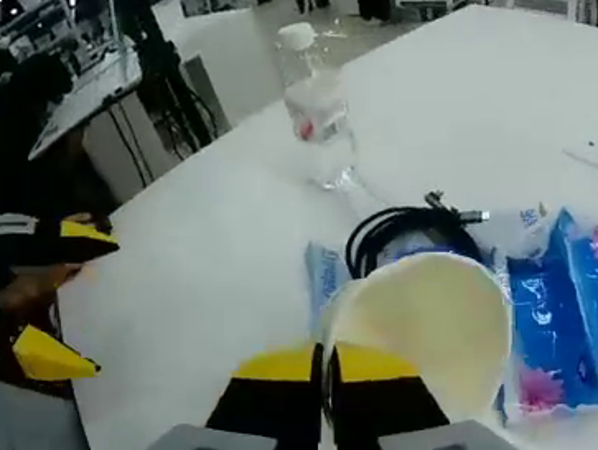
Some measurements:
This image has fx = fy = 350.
The surface at (514, 55) lies at roughly 48.6 cm from the camera.
The surface at (185, 350) lies at roughly 28.5 cm from the camera.
The surface at (149, 375) lies at roughly 27.5 cm from the camera.
The surface at (417, 30) lies at roughly 68.4 cm from the camera.
The surface at (407, 244) lies at roughly 27.9 cm from the camera.
The surface at (402, 81) lies at roughly 51.4 cm from the camera.
The camera sees the surface at (470, 170) at a depth of 33.3 cm.
Measured in 3D, the distance from the surface at (185, 350) to the surface at (407, 244) is 21.4 cm.
